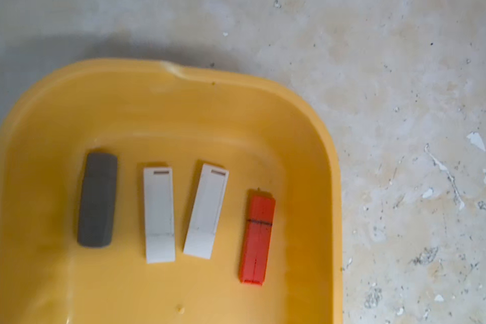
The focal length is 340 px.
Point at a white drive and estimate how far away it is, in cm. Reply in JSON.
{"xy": [159, 214], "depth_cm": 21.4}
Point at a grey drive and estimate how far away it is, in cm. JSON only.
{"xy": [98, 200], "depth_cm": 20.6}
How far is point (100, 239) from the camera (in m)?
0.206
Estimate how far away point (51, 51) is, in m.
0.217
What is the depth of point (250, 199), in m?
0.233
